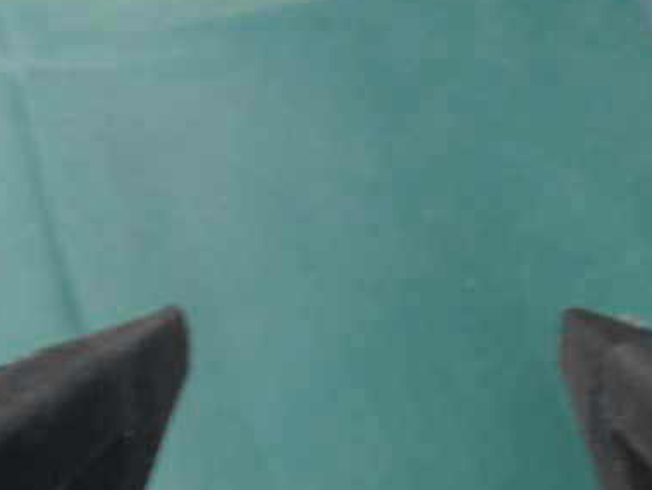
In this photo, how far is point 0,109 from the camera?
0.338 meters

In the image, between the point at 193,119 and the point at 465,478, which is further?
the point at 193,119

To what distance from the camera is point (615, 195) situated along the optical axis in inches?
13.02

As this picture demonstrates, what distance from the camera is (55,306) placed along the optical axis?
0.965ft

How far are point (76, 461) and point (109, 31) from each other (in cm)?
26.7

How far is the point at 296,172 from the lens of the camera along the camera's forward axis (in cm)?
32.9

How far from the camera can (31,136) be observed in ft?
1.087

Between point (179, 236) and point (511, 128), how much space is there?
0.109 m

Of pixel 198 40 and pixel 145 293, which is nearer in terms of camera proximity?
pixel 145 293

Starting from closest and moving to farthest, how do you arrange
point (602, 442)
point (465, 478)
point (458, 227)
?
point (602, 442) < point (465, 478) < point (458, 227)

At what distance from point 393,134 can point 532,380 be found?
0.093 meters

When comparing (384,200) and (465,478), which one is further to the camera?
(384,200)

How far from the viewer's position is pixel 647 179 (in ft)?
1.099

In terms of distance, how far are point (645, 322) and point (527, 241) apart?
0.041 metres

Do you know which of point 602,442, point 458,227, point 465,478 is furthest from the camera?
point 458,227

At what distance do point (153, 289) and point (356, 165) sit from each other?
0.073m

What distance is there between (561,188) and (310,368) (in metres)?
0.099

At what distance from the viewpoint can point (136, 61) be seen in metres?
0.354

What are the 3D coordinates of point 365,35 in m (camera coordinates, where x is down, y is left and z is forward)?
(-0.069, -0.013, 0.369)

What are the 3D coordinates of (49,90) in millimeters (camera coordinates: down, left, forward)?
(-46, 83, 344)

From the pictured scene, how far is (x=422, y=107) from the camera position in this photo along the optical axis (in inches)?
13.74

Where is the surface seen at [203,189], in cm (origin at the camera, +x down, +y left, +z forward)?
(-1.6, 3.5, 32.2)

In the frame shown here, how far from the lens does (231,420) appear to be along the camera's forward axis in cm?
27.6
